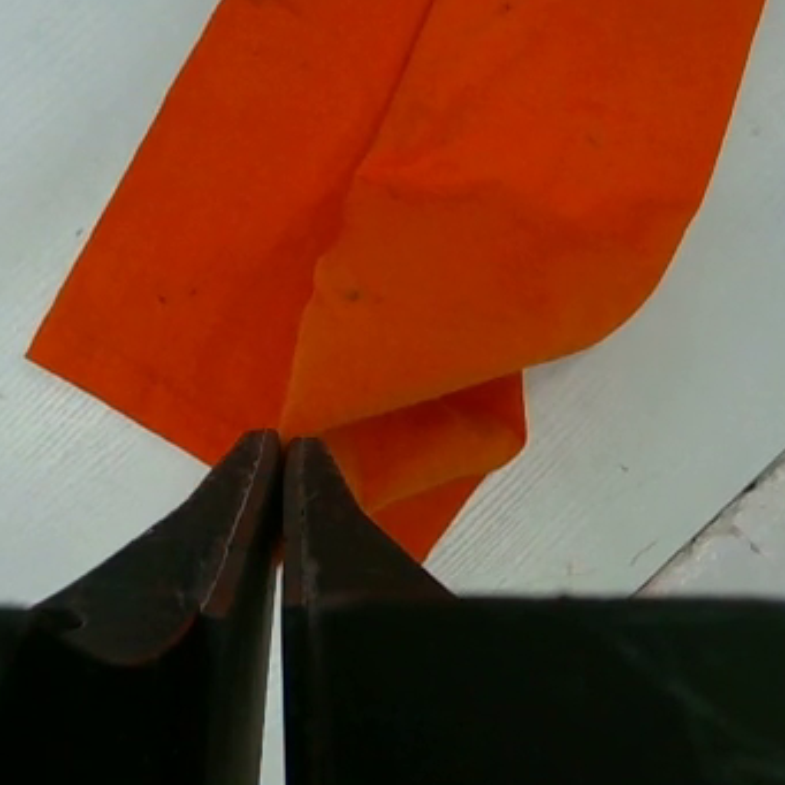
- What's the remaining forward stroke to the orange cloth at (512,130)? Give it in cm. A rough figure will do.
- 22 centimetres.
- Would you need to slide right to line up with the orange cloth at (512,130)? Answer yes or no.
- Yes.
